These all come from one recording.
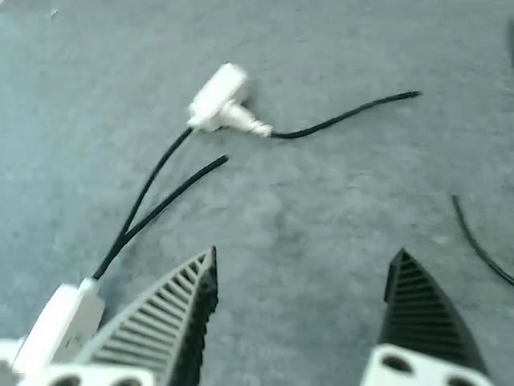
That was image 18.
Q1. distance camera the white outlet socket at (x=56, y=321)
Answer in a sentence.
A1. Looking through the camera, the white outlet socket at (x=56, y=321) is about 7.7 inches away.

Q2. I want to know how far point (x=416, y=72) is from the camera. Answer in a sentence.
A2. Point (x=416, y=72) is at a depth of 11.6 inches.

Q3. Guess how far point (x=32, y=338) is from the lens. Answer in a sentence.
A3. Point (x=32, y=338) sits 7.6 inches from the camera.

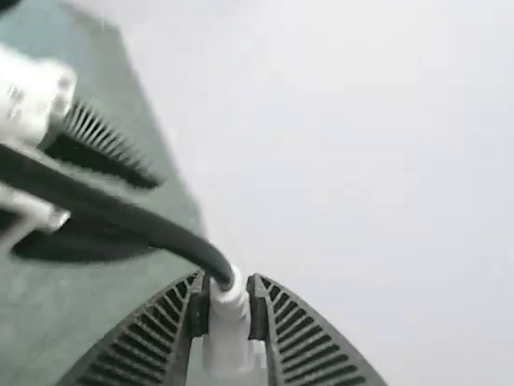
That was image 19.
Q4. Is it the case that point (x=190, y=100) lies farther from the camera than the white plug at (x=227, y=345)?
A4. yes

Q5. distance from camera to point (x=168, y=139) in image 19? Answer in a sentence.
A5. The image puts point (x=168, y=139) in image 19 at a depth of 26.1 inches.

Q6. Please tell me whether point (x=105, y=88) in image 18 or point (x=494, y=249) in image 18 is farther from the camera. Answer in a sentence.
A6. Checking point (x=105, y=88) in image 18 against point (x=494, y=249) in image 18, the farther from the camera turns out to be point (x=105, y=88) in image 18.

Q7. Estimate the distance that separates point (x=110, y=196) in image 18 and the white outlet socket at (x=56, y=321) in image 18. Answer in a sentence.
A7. Between point (x=110, y=196) in image 18 and the white outlet socket at (x=56, y=321) in image 18, the distance is 3.8 inches.

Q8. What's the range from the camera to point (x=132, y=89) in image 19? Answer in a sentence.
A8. Point (x=132, y=89) in image 19 lies at roughly 26.3 inches from the camera.

